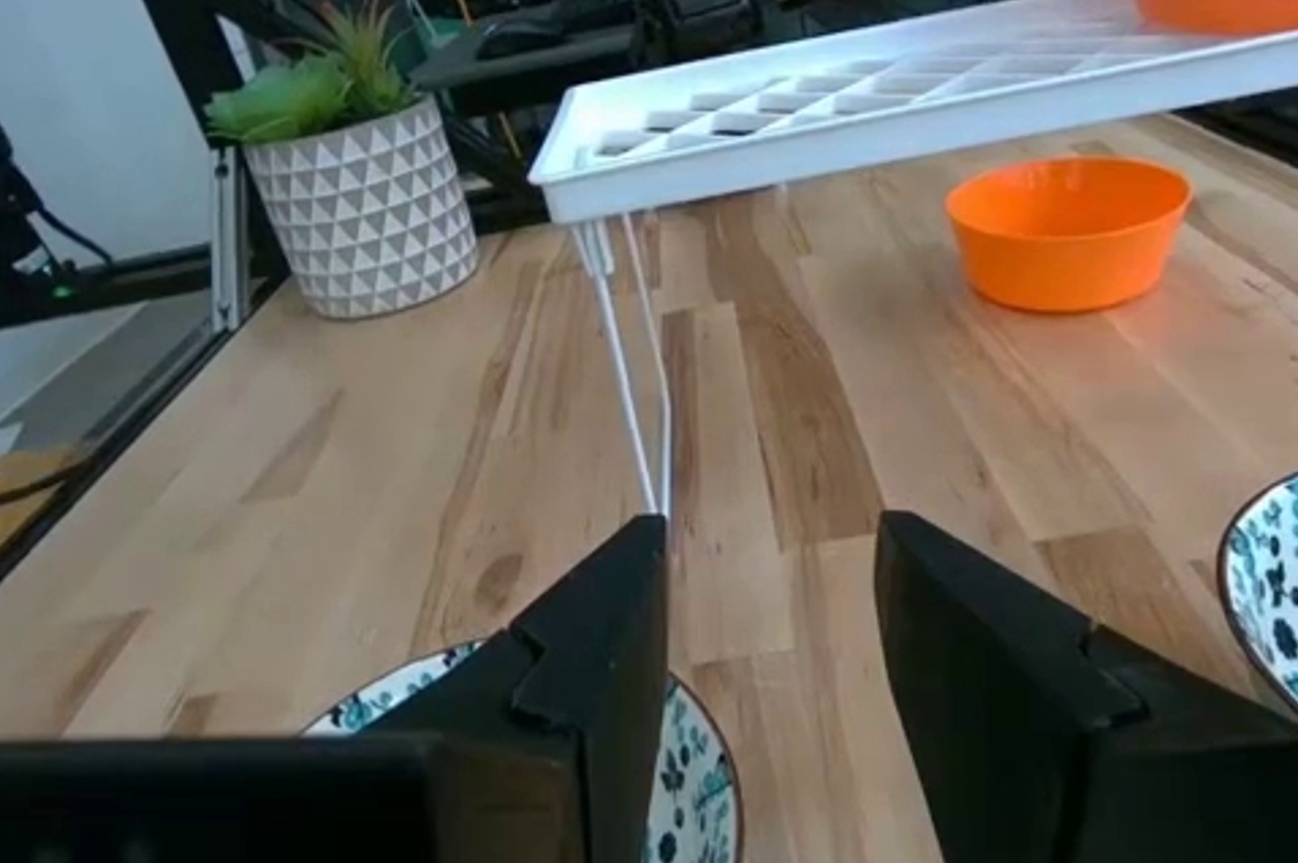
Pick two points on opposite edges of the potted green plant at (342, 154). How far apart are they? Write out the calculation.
Real size ≈ 17.6 cm
Edges: (297, 63), (417, 303)
Apparent size = √((417 − 297)² + (303 − 63)²) = 268 px
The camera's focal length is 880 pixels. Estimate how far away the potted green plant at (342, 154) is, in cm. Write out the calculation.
Depth = focal length × real size / apparent size = 880 × 17.6 / 268 = 57.8 cm
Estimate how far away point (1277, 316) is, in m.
0.406
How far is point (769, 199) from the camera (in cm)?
68.5
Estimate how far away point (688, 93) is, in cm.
35.2
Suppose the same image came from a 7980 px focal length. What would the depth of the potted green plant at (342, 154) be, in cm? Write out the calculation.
Depth = focal length × real size / apparent size = 7980 × 17.6 / 268 = 524.1 cm
